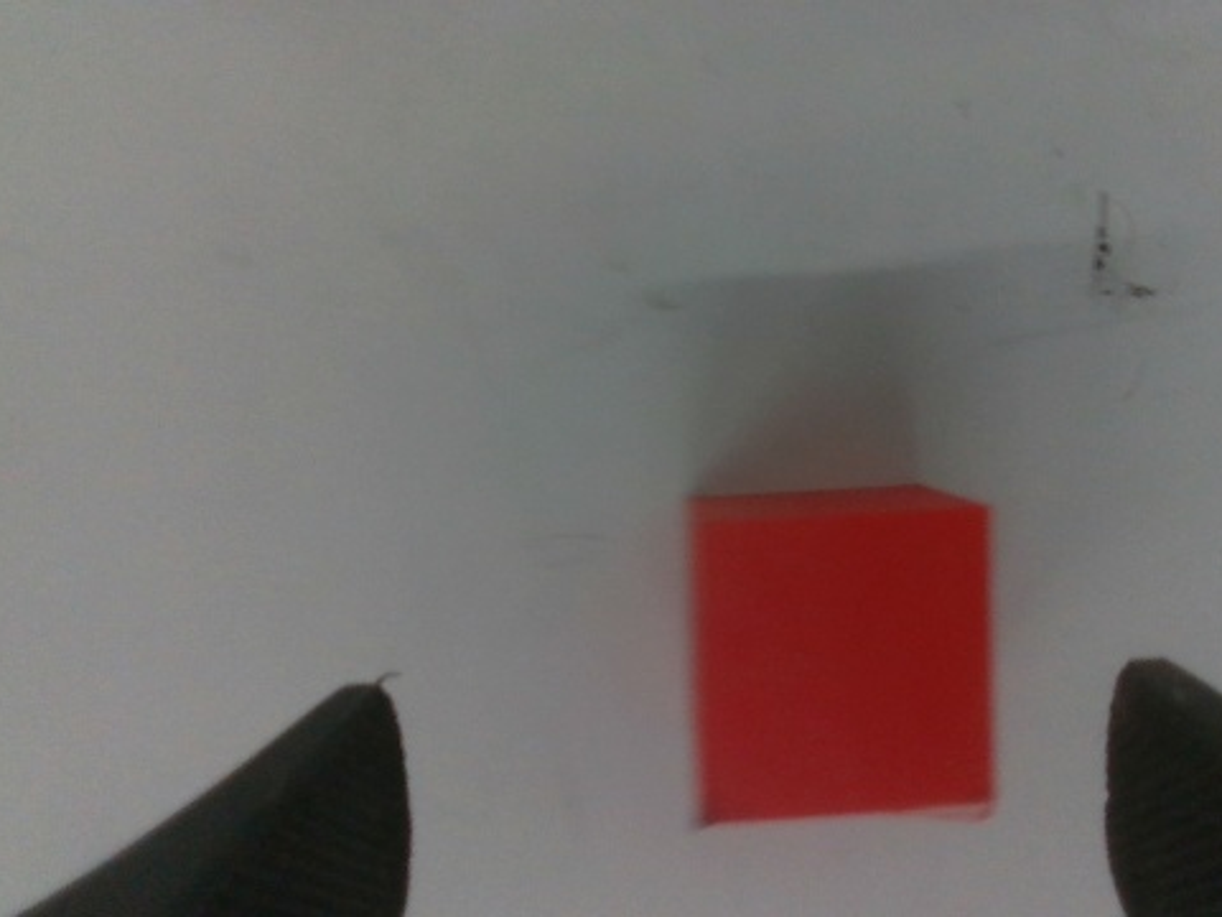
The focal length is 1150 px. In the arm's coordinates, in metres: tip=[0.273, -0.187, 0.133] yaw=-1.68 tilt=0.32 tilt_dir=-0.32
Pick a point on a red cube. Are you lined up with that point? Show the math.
Red cube: at (843, 658)
Spot straight below the gripper: (733, 625)
Offset right in the picture ≈ 0.017 m
Offset up in the picture ≈ -0.006 m
Picture right, in the arm's axes = (cos(yaw), sin(yaw)) = (cos(-1.68), sin(-1.68)) = (-0.109, -0.994)
Picture up, in the arm's axes = (-sin(yaw), cos(yaw)) = (0.994, -0.109)
Move = offset right × picture right + offset up × picture up = 0.017 × (-0.109, -0.994) + (-0.006) × (0.994, -0.109) = (-0.008, -0.016) m
New position = tip + move = (0.273, -0.187) + (-0.008, -0.016) = (0.265, -0.203) m
Distance to move = √((-0.008)² + (-0.016)²) = 0.018 m
Lined up (within 0.02 m)? 0.018 < 0.02, so yes
